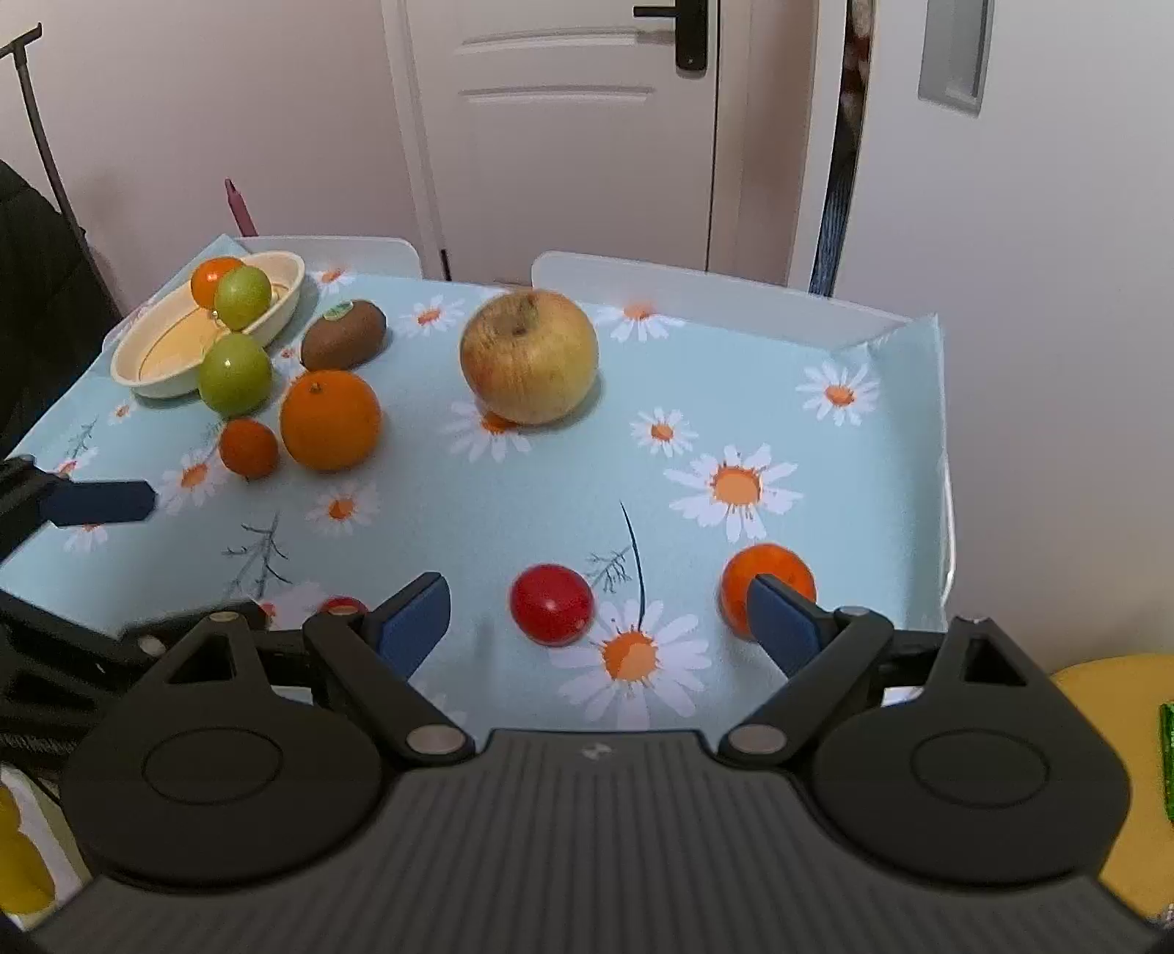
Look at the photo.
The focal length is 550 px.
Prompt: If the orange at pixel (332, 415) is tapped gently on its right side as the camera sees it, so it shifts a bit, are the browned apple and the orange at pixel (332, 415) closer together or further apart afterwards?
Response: Further apart

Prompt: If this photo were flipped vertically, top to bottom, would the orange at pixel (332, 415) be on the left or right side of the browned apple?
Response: Left

